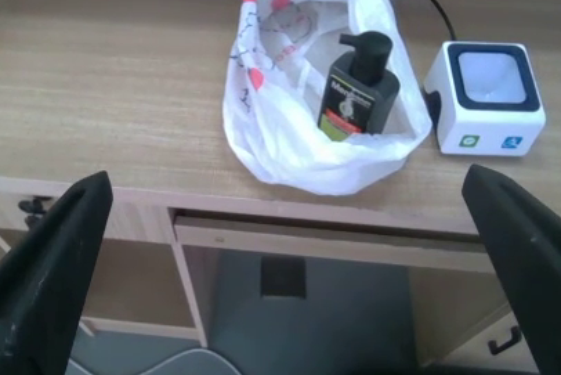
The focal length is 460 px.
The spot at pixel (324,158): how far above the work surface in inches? 3.3 in
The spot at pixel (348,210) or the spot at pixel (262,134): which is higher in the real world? The spot at pixel (262,134)
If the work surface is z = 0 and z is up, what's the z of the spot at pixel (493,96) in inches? 2.2 in
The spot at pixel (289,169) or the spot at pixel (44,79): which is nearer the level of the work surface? The spot at pixel (44,79)
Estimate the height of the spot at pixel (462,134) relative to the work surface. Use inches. 1.3 in
